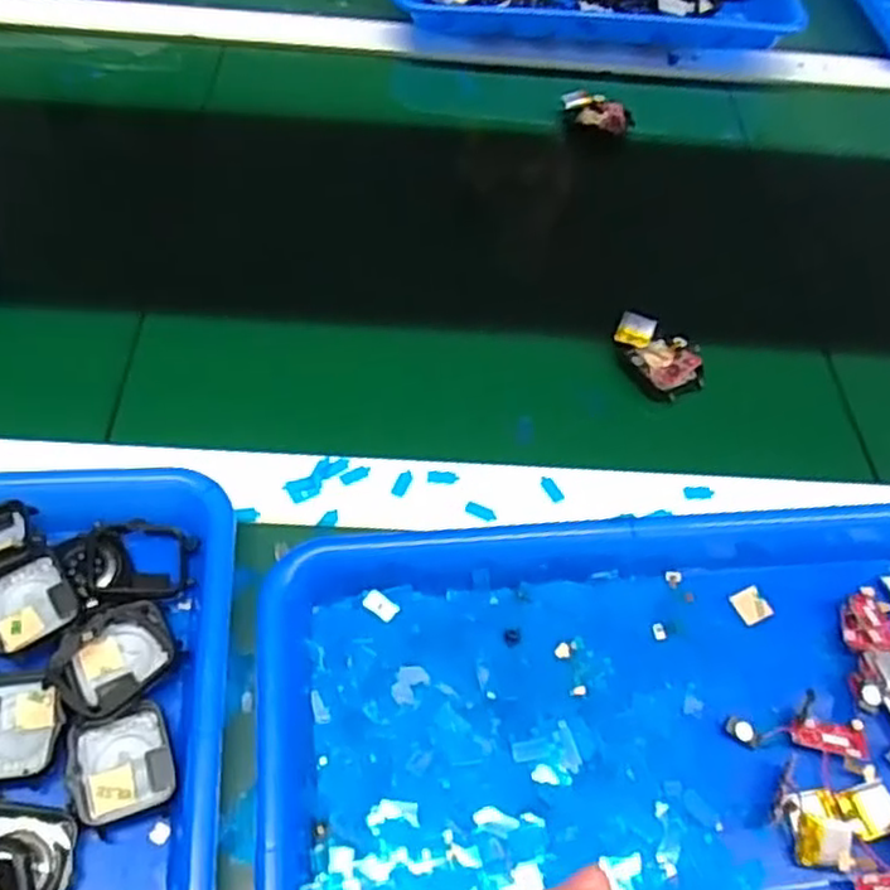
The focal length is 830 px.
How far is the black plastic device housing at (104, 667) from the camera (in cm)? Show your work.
Edge pixels: (59, 694), (169, 623)
True size ≈ 5.4 cm
Size in the image = sqrt((169 - 59)^2 + (694 - 623)^2) = 131 px
Distance from the camera = focal length * true size / size in the image = 830 * 5.4 / 131 = 34.2 cm
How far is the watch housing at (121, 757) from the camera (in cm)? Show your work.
Edge pixels: (67, 785), (172, 750)
True size ≈ 4.3 cm
Size in the image = sqrt((172 - 67)^2 + (785 - 750)^2) = 111 px
Distance from the camera = focal length * true size / size in the image = 830 * 4.3 / 111 = 32.2 cm
